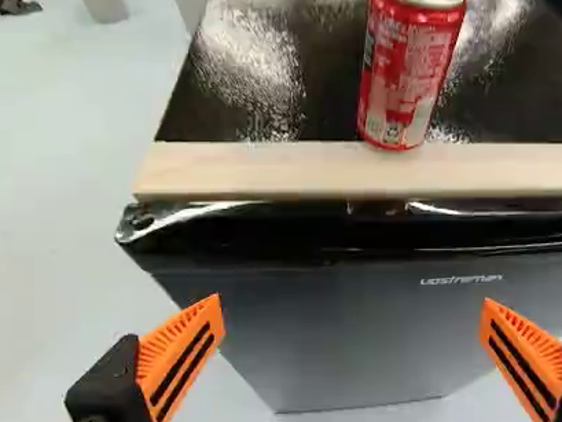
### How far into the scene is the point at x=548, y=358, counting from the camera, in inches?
4.2 in

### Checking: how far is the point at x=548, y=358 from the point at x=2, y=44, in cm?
268.3 cm

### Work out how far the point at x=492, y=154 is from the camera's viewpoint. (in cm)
24.3 cm

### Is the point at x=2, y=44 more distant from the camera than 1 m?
yes

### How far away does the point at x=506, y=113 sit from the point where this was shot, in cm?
27.9 cm

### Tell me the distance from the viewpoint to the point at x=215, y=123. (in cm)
29.4 cm

